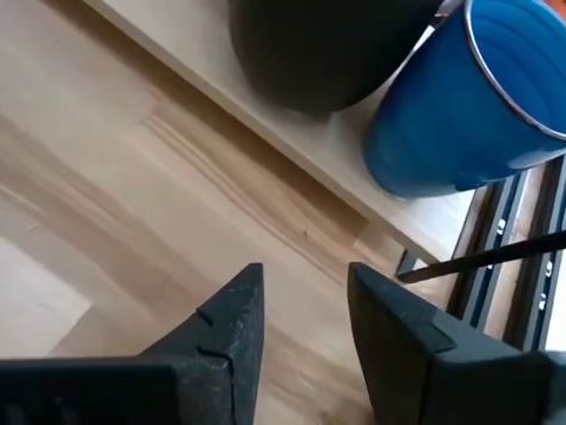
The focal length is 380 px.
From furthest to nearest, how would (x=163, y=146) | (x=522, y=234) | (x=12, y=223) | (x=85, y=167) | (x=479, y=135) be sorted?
(x=522, y=234) → (x=163, y=146) → (x=85, y=167) → (x=12, y=223) → (x=479, y=135)

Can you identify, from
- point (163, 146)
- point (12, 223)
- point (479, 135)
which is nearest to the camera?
point (479, 135)

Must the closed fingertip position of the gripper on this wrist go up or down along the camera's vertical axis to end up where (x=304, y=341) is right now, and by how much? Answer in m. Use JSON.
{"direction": "down", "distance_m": 0.064}

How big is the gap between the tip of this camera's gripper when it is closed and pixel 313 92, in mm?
140

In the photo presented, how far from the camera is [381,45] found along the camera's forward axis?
18.7 cm

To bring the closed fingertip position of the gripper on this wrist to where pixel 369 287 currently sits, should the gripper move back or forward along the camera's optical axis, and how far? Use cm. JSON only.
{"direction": "back", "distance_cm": 2.2}

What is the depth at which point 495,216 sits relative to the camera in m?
0.318

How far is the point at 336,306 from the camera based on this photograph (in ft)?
0.860

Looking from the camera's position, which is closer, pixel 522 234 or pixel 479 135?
pixel 479 135

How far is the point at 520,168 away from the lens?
7.41 inches

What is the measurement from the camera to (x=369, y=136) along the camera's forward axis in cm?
24.8

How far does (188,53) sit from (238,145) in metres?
0.071

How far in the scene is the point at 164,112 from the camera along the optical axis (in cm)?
26.5

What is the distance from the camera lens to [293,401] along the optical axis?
0.230 m

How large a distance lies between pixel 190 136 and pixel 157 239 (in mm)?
78

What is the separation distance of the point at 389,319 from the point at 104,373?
0.057 meters

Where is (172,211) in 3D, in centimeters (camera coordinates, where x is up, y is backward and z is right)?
(0.0, -24.3, -7.0)

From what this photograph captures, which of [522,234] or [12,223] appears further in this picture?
[522,234]

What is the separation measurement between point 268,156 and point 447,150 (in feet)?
0.428

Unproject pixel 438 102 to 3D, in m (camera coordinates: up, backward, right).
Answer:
(0.053, -0.183, 0.074)

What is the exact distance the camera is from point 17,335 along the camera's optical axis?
190 mm

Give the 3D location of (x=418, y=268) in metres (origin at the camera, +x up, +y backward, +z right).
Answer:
(-0.043, -0.292, 0.102)

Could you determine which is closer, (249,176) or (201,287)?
(201,287)

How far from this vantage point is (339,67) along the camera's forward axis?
0.654ft

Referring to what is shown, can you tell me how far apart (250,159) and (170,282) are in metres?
0.104

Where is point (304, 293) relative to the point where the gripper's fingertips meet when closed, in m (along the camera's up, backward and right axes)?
(-0.035, -0.147, 0.006)
